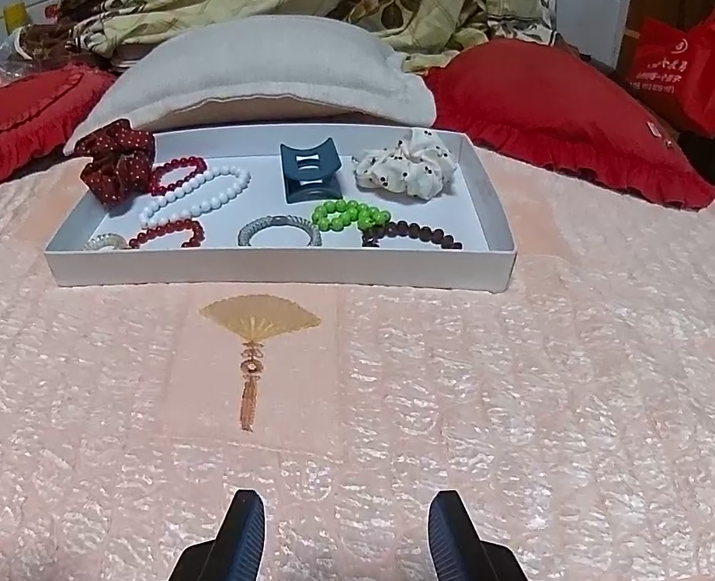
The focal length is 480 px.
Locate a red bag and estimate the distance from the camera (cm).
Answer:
(685, 70), 86.6 cm

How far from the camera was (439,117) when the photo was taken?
0.56 metres

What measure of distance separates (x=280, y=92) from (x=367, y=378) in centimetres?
35.2

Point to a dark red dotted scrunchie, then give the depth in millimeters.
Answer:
(117,152), 395 millimeters

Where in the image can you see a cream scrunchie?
[407,164]

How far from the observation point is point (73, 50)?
79.6cm

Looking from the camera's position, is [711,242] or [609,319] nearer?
[609,319]

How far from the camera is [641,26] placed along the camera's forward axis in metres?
1.03

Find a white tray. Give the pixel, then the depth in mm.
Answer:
(280,271), 314 mm

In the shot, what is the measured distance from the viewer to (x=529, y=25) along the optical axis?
98.0cm

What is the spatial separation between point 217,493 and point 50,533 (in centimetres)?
9.2

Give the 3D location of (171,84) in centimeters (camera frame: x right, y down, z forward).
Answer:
(-20.6, -24.6, 48.7)

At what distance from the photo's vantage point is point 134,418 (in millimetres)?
233

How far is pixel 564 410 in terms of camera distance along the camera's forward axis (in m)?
0.25

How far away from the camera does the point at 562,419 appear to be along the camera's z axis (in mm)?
245

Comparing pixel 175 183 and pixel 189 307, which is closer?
pixel 189 307

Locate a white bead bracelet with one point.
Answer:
(195, 193)

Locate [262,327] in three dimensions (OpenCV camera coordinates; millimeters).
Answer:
(-58, 22, 289)

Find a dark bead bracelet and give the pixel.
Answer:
[411,234]

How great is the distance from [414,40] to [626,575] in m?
1.06

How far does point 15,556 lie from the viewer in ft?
0.54

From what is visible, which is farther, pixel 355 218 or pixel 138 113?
pixel 138 113

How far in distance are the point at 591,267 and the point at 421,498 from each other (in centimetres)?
24.7
